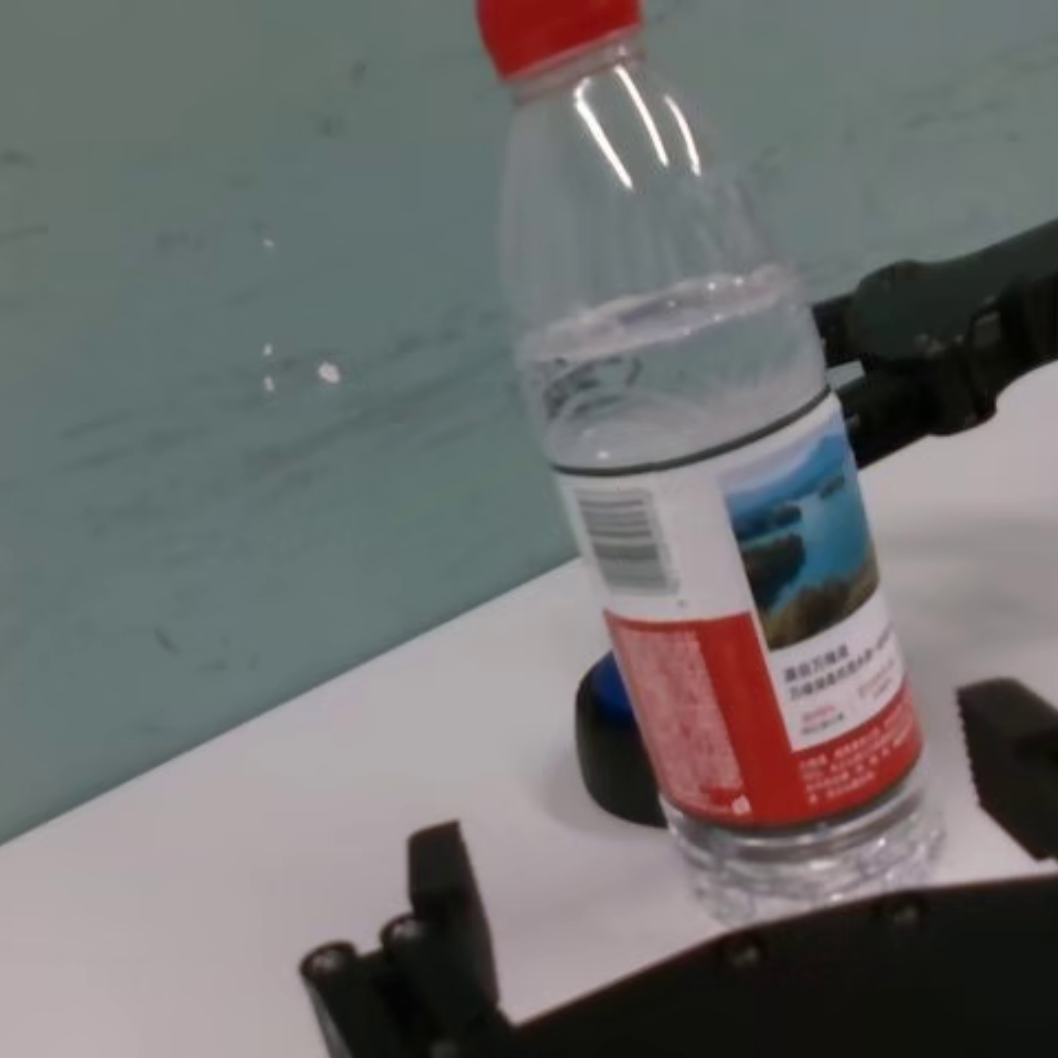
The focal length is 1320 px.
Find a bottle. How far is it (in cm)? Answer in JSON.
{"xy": [668, 351], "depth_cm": 27.0}
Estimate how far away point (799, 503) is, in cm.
28.0
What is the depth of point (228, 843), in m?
0.465
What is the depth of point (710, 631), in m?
0.287
